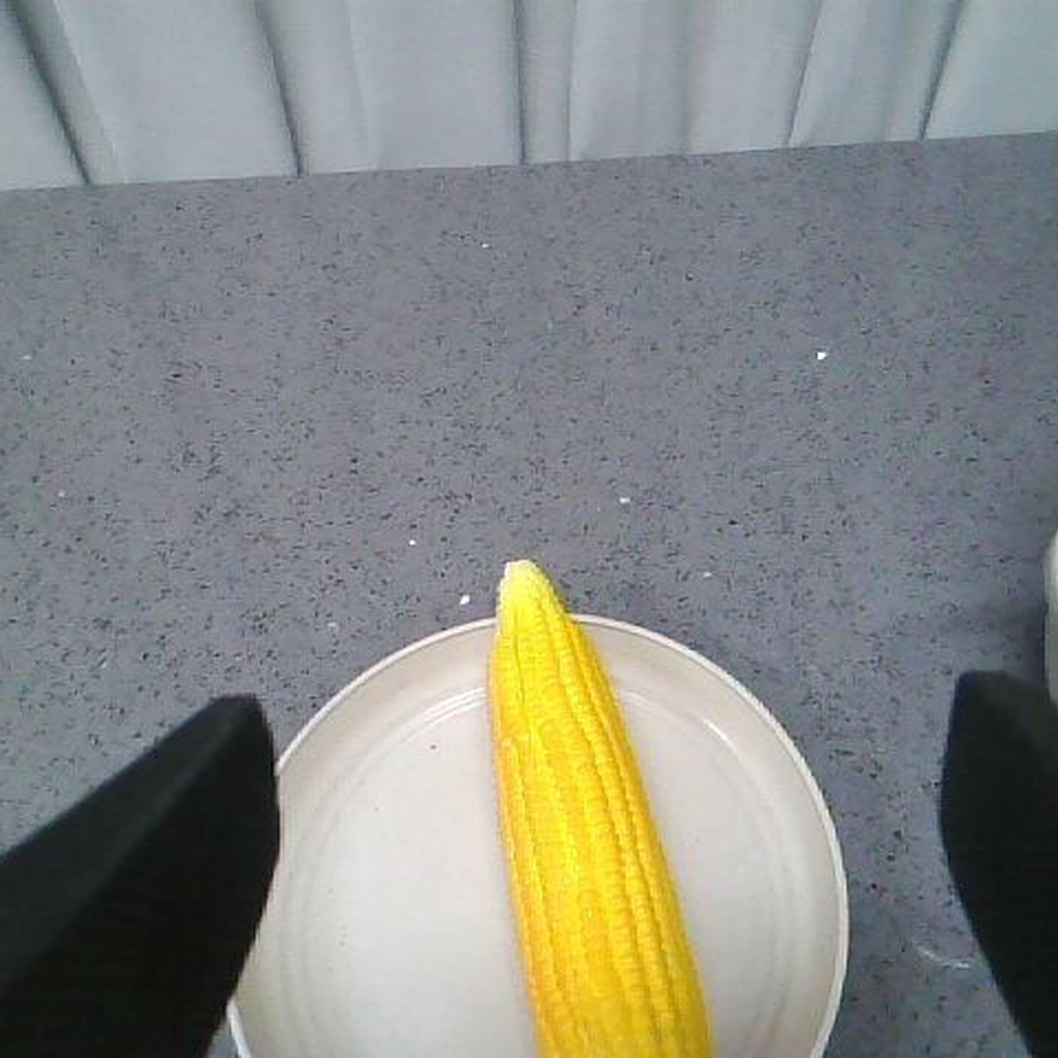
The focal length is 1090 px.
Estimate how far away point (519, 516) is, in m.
0.476
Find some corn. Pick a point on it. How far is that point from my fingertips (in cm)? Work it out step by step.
Where the fingertips would meet: at (610, 754), depth ≈ 12.0 cm
Corn: at (611, 968), depth ≈ 31.0 cm
Forward = object depth − fingertip depth = 31.0 − 12.0 = 19.0 cm
Right of the fingertips ≈ 0.1 cm
Down from the fingertips ≈ 10.7 cm
Distance = √(forward² + right² + down²) = √(19.0² + 0.1² + 10.7²) = 21.8 cm
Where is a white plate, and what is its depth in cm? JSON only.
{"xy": [384, 957], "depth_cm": 35.1}
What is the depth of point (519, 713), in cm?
36.0
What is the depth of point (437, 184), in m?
0.629
